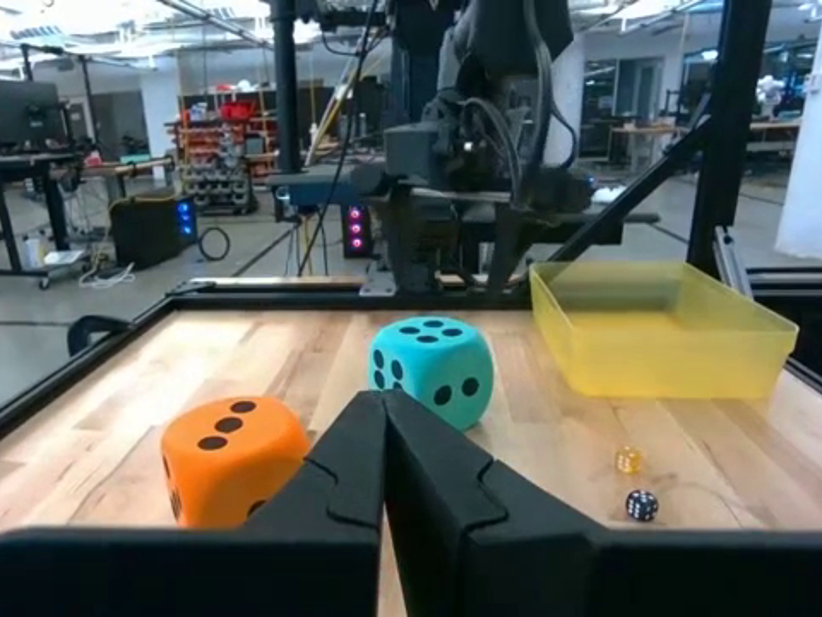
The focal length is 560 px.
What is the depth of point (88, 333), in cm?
70.5
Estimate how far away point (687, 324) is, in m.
0.626
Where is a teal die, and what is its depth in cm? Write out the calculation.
Location: (432, 362)
Edge pixels: (377, 335), (493, 391)
Size in the image = √((493 - 377)² + (391 - 335)²) = 129 px
True size ≈ 10.7 cm
Depth = focal length · true size / size in the image = 560 · 10.7 / 129 = 46.4 cm
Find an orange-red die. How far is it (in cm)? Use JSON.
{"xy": [233, 444], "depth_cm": 31.8}
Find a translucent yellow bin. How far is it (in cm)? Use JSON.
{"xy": [667, 335], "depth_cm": 48.3}
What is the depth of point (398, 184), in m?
0.465
